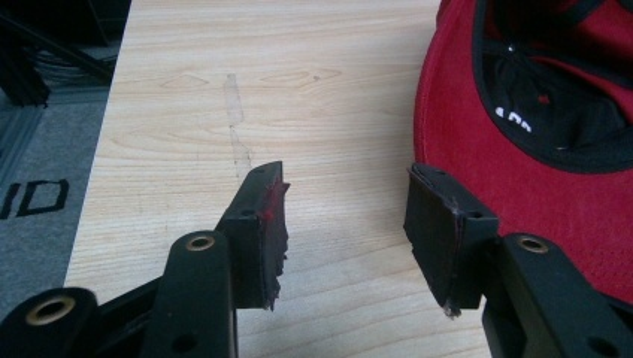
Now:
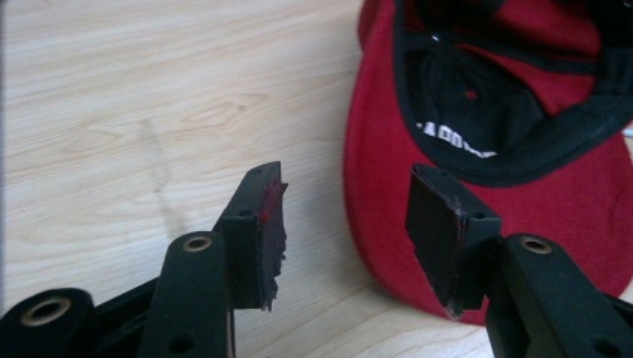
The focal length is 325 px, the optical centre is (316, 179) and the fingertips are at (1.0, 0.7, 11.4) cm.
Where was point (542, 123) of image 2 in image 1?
[623, 127]
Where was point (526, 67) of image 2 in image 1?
[607, 82]
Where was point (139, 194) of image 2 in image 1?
[215, 126]
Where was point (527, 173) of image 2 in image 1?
[605, 165]
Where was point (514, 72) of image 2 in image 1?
[594, 83]
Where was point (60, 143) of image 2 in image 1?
[158, 80]
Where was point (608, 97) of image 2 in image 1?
out of view
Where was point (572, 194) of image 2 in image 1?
out of view
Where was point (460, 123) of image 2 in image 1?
[531, 120]
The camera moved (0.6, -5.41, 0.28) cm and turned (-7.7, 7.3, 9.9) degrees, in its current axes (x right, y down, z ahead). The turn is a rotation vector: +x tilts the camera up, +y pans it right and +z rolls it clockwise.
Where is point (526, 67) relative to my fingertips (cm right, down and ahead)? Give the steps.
Match in image 1: (607, 82)
Lens distortion: small
Without the rotation = (607, 82) rotated by (7.7, -7.3, -9.9) degrees = (531, 0)
Disparity in y = 0 − 67 = -67 px
Pixels from centre = 0 − 179 = -179 px
Depth = (focal length × move down − pixels from centre × move ahead) / disparity = (325 × (-5.41) − (-179) × 0.28) / (-67) = (-1758.25 − (-50.12)) / (-67) = -1708.13 / (-67) = 25.5 cm
Right of the camera ≈ 16.6 cm
Down from the camera ≈ -8.9 cm
Offset = (right, down, depth) − fingertips = (16.6, -8.9, 25.5) − (1.0, 0.7, 11.4) = (15.6, -9.6, 14.1) cm
Would closing now pinch that exact spot? no
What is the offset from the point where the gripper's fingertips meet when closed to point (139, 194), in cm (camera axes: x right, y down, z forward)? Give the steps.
Match in image 1: (215, 126)
Lens distortion: small
Without the rotation = (215, 126) rotated by (7.7, -7.3, -9.9) degrees = (151, 100)
Disparity in y = 100 − 194 = -94 px
Pixels from centre = 100 − 179 = -79 px
Depth = (focal length × move down − pixels from centre × move ahead) / disparity = (325 × (-5.41) − (-79) × 0.28) / (-94) = (-1758.25 − (-22.12)) / (-94) = -1736.13 / (-94) = 18.5 cm
Right of the camera = (x − centre x) × depth / focal length = (139 − 316) × 18.5 / 325 = -10.1 cm
Down from the camera = (y − centre y) × depth / focal length = (194 − 179) × 18.5 / 325 = 0.9 cm
Offset = (right, down, depth) − fingertips = (-10.1, 0.9, 18.5) − (1.0, 0.7, 11.4) = (-11.1, 0.2, 7.1) cm
Would closing now pinch that exact spot? no
